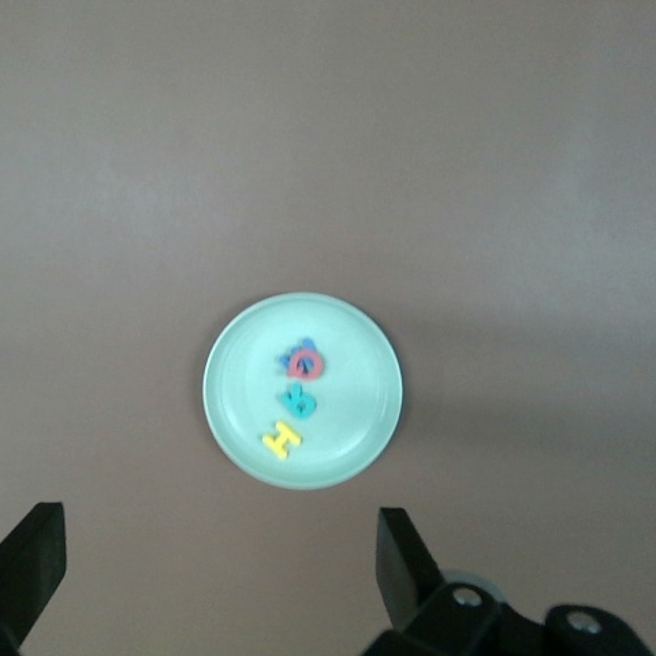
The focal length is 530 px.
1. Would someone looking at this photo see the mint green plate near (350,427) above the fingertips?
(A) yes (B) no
A
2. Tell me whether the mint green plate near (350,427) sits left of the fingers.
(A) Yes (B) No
B
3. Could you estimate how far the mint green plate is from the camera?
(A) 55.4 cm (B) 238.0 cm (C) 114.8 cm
A
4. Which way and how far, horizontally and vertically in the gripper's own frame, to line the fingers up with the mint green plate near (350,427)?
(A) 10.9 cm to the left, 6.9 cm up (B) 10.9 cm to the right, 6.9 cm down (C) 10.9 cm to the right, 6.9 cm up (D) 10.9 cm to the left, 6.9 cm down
B
